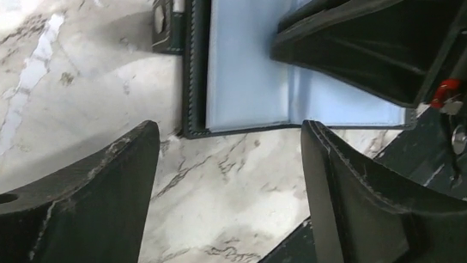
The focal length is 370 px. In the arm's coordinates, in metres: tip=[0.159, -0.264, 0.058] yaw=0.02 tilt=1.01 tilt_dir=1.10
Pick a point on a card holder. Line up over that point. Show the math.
Card holder: at (250, 94)
Going straight down, the gripper lands at: (181, 117)
Offset right in the picture: about 0.042 m
Offset up in the picture: about 0.010 m
Picture right, in the arm's axes = (cos(yaw), sin(yaw)) = (cos(0.02), sin(0.02)) = (1.000, 0.020)
Picture up, in the arm's axes = (-sin(yaw), cos(yaw)) = (-0.020, 1.000)
Move = offset right * picture right + offset up * picture up = 0.042 * (1.000, 0.020) + 0.010 * (-0.020, 1.000) = (0.042, 0.011) m
Target = tip + move = (0.159, -0.264) + (0.042, 0.011) = (0.201, -0.253) m
Distance to move = sqrt(0.042^2 + 0.011^2) = 0.043 m
Lined up before moving (within 0.02 m)? 0.043 >= 0.02, so no
